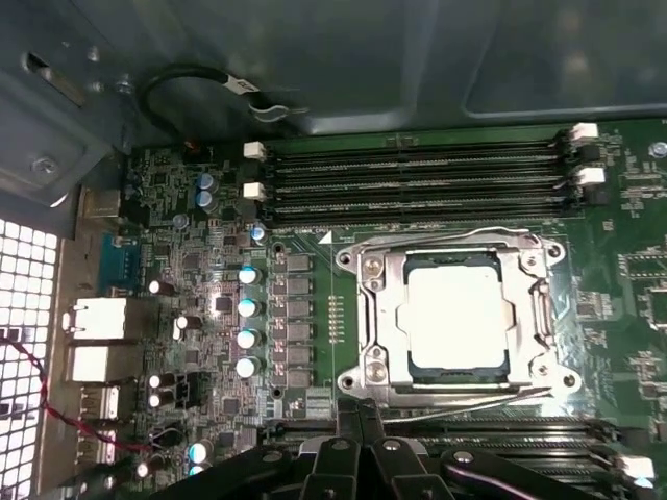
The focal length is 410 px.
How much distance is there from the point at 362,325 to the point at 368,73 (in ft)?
0.35

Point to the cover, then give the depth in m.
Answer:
(377, 314), 0.182 m

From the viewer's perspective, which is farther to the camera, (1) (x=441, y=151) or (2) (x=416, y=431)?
(1) (x=441, y=151)

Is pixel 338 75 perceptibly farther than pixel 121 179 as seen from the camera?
No

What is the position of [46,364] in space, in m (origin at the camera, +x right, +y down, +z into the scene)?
(-0.113, 0.043, 0.160)

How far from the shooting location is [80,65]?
142 millimetres

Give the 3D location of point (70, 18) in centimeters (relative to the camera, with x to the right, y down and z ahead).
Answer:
(-8.3, -7.5, 12.8)

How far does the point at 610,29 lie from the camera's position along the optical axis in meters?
0.14

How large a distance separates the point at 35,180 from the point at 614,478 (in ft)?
0.79

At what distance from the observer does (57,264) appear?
168 millimetres

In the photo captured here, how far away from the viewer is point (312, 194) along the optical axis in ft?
0.65

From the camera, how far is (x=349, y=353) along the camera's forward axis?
18.5 cm

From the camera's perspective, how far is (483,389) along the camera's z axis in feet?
0.57

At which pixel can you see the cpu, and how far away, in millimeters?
(459, 310), 176 millimeters

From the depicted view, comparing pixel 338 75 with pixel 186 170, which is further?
pixel 186 170

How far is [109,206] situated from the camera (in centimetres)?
18.3

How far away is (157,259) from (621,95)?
226 mm

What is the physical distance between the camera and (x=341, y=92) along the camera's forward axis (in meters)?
0.18

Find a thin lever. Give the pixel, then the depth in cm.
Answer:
[471,407], 17.4 cm

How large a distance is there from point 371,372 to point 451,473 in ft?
0.26
